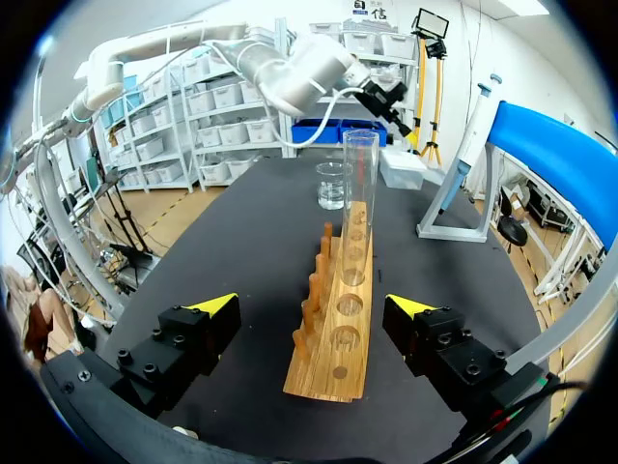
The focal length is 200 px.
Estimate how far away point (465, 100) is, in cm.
149.5
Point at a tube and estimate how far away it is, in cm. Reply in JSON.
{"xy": [359, 142], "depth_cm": 10.2}
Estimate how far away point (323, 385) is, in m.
0.10
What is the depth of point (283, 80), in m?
0.31
